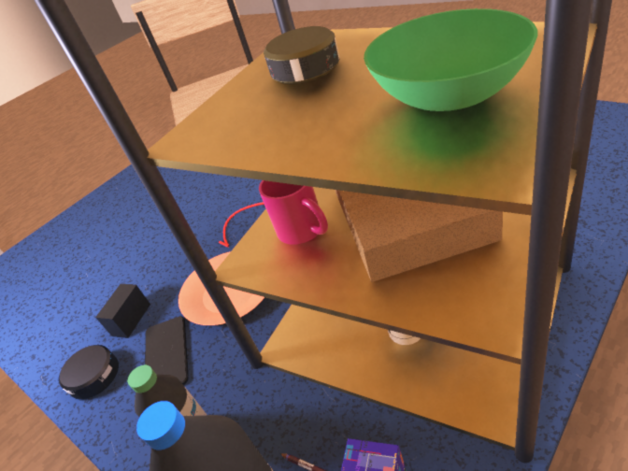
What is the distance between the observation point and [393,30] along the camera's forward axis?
48.1 centimetres

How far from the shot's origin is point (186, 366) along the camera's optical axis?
0.786 m

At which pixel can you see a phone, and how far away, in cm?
[167,349], 82.2 cm

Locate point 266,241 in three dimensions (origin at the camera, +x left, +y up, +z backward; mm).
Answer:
(64, -8, -663)

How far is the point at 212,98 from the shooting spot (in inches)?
22.93

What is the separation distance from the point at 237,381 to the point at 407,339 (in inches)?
10.50

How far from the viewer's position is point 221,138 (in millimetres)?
502

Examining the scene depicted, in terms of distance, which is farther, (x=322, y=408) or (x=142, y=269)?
(x=142, y=269)

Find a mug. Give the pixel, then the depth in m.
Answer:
(293, 211), 0.608 m

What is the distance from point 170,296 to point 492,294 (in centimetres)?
62.4

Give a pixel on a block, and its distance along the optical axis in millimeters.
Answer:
(123, 310), 863 millimeters

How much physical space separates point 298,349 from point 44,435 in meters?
1.306

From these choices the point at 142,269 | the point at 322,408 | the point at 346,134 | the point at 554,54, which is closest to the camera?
the point at 554,54

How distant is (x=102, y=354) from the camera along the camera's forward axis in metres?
0.812

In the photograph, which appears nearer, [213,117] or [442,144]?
[442,144]

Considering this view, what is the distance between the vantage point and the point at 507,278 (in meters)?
0.518

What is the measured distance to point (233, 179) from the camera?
1.178 metres

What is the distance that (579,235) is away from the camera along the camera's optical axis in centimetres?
79.1

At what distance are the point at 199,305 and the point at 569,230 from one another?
621mm

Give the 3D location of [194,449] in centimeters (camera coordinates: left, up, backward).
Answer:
(9.0, -16.3, -37.6)

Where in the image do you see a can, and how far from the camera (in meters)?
(89, 372), 0.791 meters
